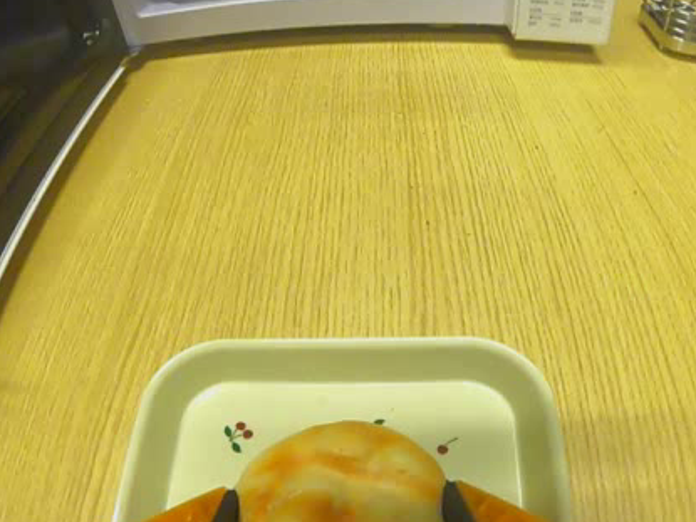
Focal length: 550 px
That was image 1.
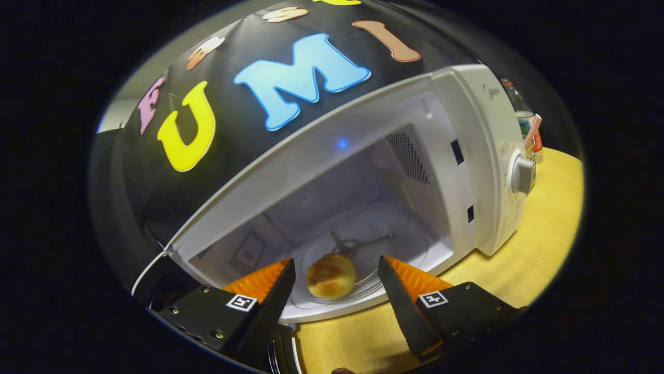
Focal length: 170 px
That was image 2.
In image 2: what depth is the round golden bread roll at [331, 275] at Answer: 16.9 cm
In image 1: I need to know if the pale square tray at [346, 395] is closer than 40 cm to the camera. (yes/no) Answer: yes
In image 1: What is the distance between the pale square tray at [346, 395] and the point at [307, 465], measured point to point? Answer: 6.4 cm
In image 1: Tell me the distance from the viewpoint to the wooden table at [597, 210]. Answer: 25.0 cm
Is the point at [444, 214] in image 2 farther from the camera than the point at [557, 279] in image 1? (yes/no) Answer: no
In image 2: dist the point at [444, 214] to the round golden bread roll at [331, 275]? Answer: 13.9 cm
